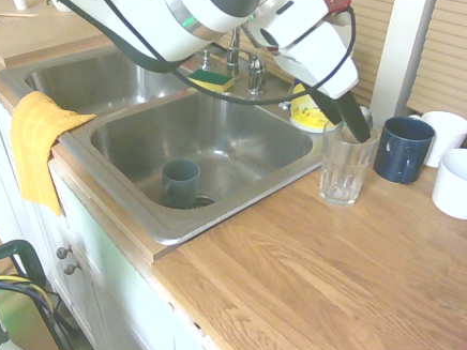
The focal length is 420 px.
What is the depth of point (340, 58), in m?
0.44
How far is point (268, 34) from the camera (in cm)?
45.8
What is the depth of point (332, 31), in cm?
43.6
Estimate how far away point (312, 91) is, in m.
0.60
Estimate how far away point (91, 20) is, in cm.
43.2
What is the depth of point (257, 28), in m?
0.47
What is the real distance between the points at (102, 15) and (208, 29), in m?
0.11
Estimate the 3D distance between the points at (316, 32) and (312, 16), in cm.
1.7
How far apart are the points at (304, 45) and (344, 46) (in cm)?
4.1
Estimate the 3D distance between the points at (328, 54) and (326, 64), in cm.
1.1
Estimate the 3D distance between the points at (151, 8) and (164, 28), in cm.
2.3
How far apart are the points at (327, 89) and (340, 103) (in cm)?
5.5
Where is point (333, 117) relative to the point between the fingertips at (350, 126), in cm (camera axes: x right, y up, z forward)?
-1.4, 1.8, 3.4
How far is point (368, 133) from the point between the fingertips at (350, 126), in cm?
4.8
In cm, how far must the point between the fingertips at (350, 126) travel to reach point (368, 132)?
4.8
